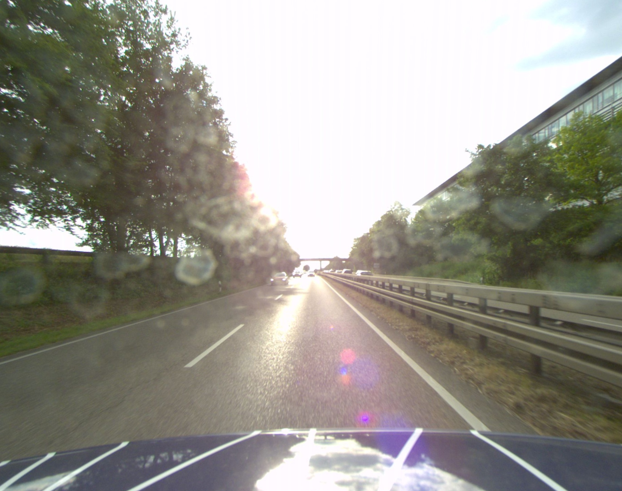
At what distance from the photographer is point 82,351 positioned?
6.89 meters

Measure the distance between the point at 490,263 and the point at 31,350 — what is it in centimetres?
3566

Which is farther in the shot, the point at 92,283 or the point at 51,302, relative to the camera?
the point at 92,283

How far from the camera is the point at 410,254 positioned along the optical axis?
5770cm

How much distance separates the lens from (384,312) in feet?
35.6

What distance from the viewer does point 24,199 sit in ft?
41.6

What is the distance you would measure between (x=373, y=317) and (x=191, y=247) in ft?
78.6

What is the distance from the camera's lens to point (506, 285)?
2483 centimetres

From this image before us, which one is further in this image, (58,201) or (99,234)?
(99,234)

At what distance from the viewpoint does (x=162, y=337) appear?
26.6ft

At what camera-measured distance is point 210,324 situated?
9.95 metres

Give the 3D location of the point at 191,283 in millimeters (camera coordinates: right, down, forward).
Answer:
(-9927, 3230, 25974)

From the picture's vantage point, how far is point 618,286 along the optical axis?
16.0m

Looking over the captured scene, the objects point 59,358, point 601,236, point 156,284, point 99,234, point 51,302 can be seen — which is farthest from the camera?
point 601,236

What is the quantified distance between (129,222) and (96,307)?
18.0ft

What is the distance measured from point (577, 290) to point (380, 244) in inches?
1818

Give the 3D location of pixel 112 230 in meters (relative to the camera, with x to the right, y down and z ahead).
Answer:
(-10.54, -0.76, 16.89)

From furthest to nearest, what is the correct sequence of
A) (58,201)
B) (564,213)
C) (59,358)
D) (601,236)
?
1. (601,236)
2. (564,213)
3. (58,201)
4. (59,358)

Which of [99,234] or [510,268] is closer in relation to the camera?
[99,234]

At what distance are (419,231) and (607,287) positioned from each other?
151 ft

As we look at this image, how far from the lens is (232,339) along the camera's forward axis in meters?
7.55

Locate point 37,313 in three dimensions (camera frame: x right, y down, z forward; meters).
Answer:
(-10.22, 2.56, 11.59)

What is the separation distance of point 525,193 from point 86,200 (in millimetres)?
26830
